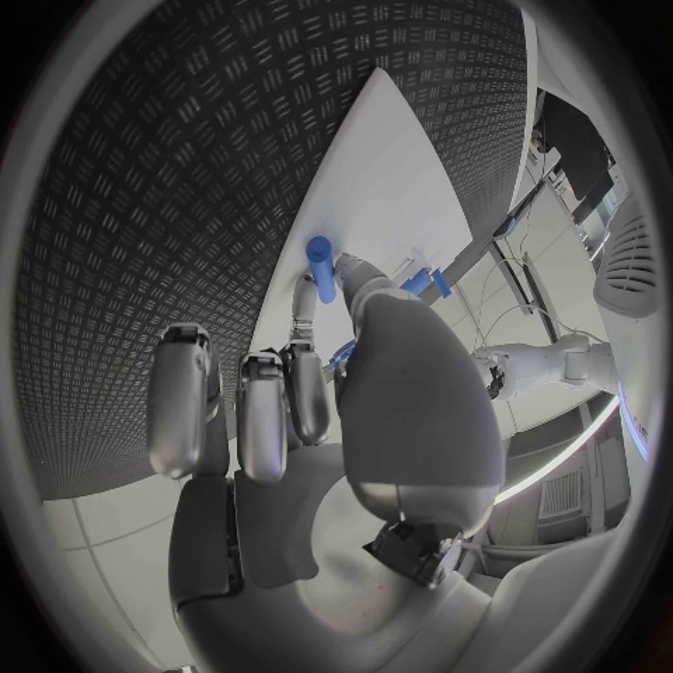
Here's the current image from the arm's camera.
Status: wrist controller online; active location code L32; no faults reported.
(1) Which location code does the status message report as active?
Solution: The active location code is L32.
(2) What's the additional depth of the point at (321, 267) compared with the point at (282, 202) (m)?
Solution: With the point at (282, 202) set to zero depth, the point at (321, 267) sits at 0.03 m.
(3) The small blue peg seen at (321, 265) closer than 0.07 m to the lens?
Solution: No.
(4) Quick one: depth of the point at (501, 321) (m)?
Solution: Looking through the camera, the point at (501, 321) is about 1.13 m away.
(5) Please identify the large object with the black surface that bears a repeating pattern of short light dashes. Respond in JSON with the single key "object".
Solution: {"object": "patterned panel"}
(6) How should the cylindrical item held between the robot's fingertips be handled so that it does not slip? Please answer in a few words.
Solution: Grip its sides gently but firmly.
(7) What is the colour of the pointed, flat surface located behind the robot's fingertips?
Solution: The pointed, flat surface is white.
